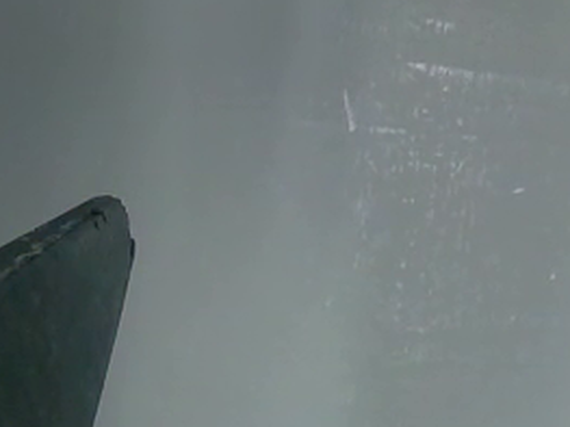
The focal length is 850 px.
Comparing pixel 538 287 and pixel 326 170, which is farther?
pixel 538 287

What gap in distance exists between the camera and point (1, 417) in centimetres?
10.7

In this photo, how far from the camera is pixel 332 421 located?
12.72 inches

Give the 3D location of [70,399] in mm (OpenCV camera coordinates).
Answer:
(-30, 26, 129)

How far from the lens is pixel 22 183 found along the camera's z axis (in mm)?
272

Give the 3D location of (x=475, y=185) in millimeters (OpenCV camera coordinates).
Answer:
(71, -10, 312)

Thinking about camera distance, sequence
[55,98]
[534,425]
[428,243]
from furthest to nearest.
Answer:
1. [534,425]
2. [428,243]
3. [55,98]

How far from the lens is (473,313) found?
327 mm

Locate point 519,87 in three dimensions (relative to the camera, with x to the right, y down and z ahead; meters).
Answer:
(0.087, -0.046, 0.306)

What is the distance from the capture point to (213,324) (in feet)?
0.99

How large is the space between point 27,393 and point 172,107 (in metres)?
0.17

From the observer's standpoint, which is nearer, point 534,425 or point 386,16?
point 386,16

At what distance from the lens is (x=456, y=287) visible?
0.32 metres

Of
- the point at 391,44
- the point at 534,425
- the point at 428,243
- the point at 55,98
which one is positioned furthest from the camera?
the point at 534,425

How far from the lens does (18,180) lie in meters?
0.27

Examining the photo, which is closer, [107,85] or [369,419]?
[107,85]

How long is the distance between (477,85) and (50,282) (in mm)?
216

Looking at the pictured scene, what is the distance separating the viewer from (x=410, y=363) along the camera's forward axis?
325 millimetres

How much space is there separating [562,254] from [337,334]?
96mm

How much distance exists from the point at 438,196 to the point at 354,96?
1.99 inches

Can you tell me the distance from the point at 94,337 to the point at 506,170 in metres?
0.21

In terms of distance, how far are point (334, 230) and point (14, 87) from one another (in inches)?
4.59

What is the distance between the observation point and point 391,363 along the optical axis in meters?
0.32
